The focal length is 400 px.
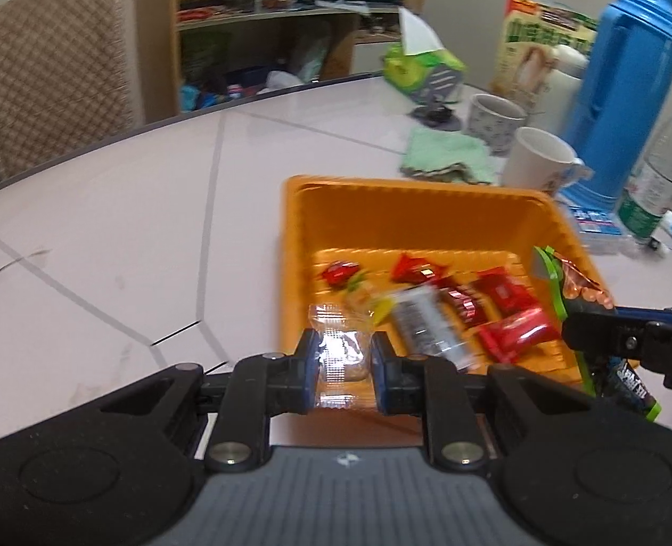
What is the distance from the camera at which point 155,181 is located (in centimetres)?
42.2

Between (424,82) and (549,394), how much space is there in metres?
0.607

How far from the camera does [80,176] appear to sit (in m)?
0.416

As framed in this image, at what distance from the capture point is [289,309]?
0.246 m

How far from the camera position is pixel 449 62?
59.9 cm

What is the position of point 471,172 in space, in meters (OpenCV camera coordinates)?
(0.169, -0.123, 0.463)

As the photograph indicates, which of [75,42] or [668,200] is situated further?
[75,42]

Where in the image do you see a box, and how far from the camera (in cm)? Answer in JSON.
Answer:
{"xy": [539, 44], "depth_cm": 53.0}

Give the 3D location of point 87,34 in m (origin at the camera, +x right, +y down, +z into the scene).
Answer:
(-0.648, -0.591, 0.731)

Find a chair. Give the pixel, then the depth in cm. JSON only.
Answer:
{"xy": [48, 70], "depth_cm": 72.0}

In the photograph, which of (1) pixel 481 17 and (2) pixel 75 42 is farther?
(1) pixel 481 17

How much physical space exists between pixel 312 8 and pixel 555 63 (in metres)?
0.756

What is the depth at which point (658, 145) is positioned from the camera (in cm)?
33.9

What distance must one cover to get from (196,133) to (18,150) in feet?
2.382

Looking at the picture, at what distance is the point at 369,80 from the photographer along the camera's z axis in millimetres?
702

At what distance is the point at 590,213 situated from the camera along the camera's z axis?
0.427 m

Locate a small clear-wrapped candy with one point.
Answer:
(338, 358)

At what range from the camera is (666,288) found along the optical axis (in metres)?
0.396

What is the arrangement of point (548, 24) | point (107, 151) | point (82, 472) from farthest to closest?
point (548, 24) → point (107, 151) → point (82, 472)

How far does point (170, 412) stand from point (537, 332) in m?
0.290

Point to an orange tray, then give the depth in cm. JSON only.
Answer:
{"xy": [410, 198], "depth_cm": 35.4}

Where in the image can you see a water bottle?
(661, 171)

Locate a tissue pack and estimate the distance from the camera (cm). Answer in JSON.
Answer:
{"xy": [421, 64], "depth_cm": 60.3}
